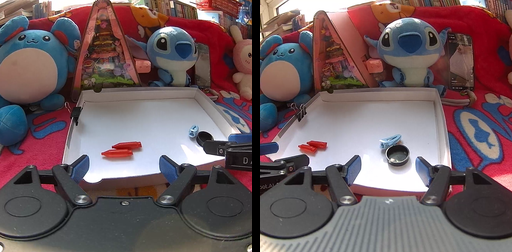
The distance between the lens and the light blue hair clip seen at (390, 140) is 221 millimetres.
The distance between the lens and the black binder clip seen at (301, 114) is 292 millimetres.
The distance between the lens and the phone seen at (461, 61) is 321 millimetres.
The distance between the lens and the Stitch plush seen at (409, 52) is 260 millimetres.
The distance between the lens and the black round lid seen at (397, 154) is 209 millimetres.
